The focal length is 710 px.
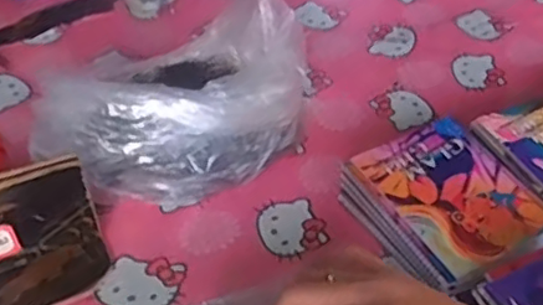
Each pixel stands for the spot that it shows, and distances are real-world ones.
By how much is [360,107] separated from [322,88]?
6.7 cm

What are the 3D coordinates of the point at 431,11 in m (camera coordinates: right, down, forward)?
(0.264, -0.232, 1.143)

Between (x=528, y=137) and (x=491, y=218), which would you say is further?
(x=528, y=137)

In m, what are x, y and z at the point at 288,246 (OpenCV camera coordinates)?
(0.020, 0.105, 0.789)

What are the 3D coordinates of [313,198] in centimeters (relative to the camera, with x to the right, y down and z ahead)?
(5.1, 5.5, 83.8)

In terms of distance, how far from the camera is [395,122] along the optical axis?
0.946m

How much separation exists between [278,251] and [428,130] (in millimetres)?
233

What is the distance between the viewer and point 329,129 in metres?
0.929

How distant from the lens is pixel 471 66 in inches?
40.48

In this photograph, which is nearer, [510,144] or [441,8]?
[510,144]

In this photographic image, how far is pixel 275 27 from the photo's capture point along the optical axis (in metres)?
0.866

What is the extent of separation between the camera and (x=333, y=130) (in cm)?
92.7

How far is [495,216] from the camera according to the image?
2.433ft

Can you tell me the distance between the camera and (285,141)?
2.877ft

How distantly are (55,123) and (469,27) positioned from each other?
2.133 ft

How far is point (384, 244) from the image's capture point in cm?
78.1

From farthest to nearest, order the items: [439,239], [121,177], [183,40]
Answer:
[183,40] → [121,177] → [439,239]

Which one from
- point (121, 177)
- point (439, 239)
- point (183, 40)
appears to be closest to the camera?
point (439, 239)

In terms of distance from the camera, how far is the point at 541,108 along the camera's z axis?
0.871 m

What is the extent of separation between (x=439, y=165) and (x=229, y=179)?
0.804 ft

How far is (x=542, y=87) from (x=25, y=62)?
0.742 meters

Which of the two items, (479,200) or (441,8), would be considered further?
(441,8)

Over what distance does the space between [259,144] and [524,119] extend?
33.4 cm
